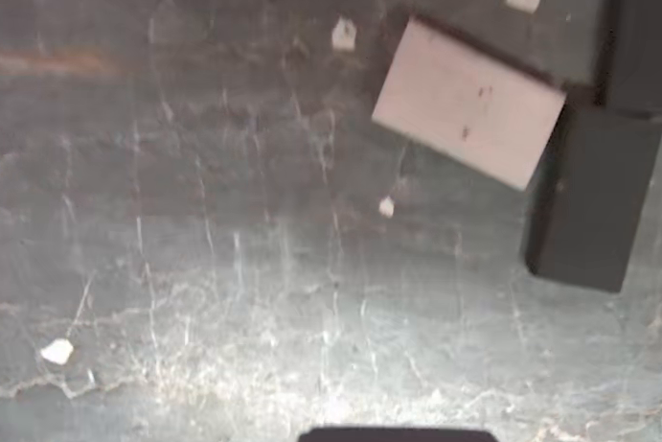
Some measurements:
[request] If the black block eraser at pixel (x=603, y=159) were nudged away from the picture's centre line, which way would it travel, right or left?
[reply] Right.
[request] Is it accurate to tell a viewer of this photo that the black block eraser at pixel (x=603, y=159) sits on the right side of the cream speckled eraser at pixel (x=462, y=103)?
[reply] Yes.
